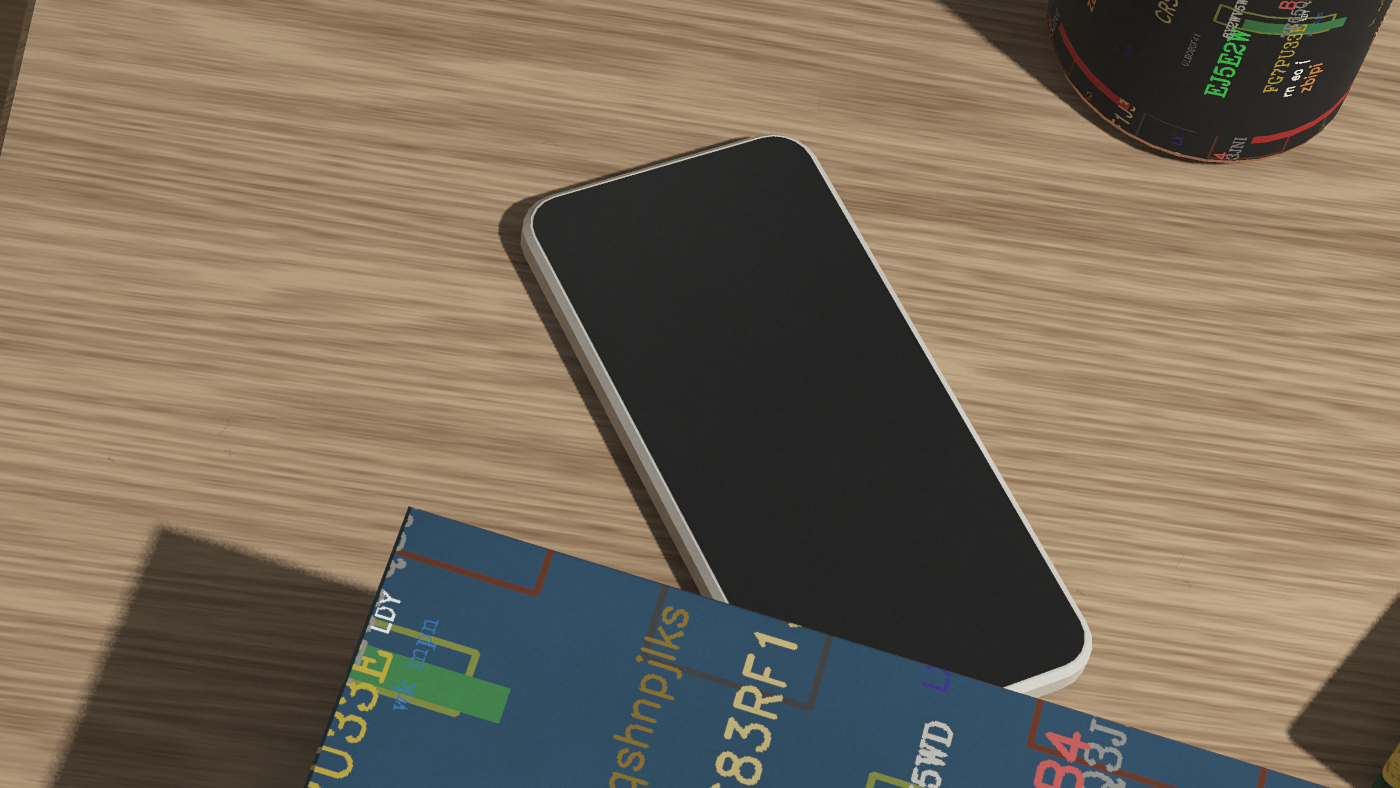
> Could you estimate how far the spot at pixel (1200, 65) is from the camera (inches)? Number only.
30.9
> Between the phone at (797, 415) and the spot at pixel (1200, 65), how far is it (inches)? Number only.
4.9
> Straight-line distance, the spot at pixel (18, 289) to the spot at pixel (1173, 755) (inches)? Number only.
10.5
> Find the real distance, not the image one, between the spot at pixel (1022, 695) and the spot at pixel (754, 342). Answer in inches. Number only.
5.2
